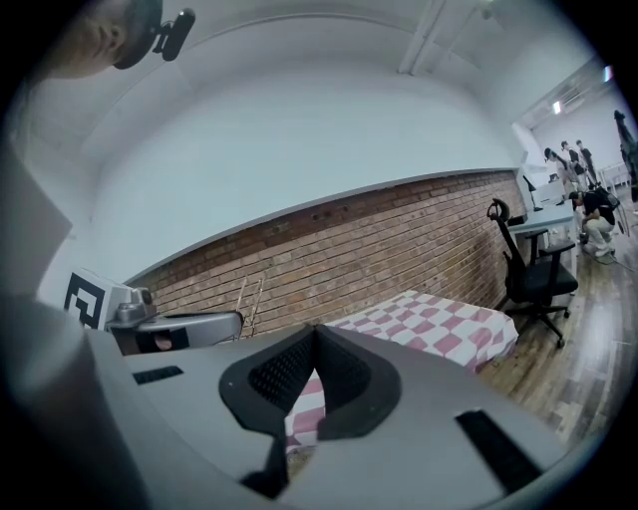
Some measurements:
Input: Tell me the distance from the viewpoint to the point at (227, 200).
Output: 72.5cm
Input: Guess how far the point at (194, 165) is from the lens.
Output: 72.5cm
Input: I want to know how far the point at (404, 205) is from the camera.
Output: 92.1cm
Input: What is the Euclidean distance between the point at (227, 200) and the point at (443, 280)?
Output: 147.0cm
